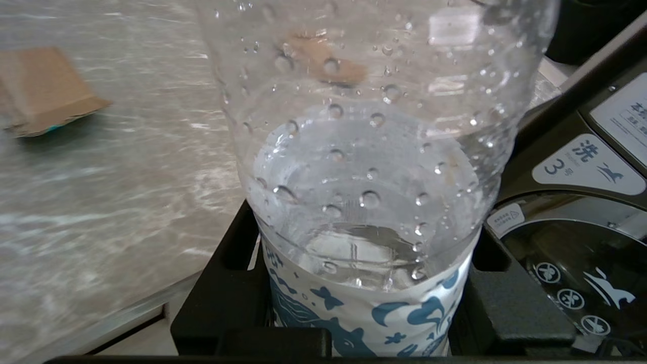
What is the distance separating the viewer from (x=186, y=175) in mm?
289

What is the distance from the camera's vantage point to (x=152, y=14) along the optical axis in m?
0.407

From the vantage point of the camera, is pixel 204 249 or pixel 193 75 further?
pixel 193 75

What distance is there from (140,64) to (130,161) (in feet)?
0.435

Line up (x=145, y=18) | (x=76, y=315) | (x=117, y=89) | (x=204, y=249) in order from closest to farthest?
(x=76, y=315), (x=204, y=249), (x=117, y=89), (x=145, y=18)

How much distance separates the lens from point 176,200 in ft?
0.890

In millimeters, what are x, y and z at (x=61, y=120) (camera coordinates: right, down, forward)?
(-210, -53, 265)

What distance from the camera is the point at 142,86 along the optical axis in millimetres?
332

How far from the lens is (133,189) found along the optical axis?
10.39 inches

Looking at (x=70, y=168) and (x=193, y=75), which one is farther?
(x=193, y=75)

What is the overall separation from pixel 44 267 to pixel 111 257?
3.6cm

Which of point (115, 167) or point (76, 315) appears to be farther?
point (115, 167)

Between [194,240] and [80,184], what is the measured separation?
0.317 ft

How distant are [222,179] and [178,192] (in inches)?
1.55

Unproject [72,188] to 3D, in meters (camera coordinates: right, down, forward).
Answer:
(-0.188, 0.002, 0.248)

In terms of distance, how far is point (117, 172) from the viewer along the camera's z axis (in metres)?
0.268

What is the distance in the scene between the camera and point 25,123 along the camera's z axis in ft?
0.866

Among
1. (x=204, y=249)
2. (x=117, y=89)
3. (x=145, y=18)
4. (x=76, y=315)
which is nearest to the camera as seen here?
(x=76, y=315)

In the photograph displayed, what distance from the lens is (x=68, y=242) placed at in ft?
0.740

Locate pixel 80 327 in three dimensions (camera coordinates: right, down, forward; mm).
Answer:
(-148, 86, 200)

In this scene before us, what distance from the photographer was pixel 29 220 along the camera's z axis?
0.225 meters

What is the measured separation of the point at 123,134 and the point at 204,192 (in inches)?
3.55

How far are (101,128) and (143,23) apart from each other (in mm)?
178
